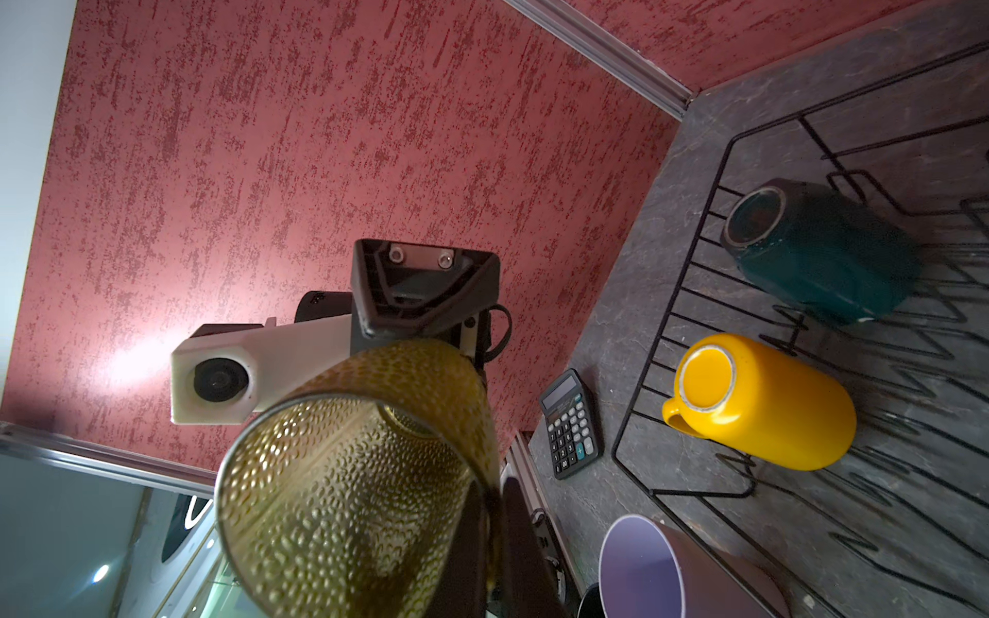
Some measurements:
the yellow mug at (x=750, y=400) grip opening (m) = 0.07
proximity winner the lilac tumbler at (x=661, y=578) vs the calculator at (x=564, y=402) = lilac tumbler
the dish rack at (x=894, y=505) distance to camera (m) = 0.25
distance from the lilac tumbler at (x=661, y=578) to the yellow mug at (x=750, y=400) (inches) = 7
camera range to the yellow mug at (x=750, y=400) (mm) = 244
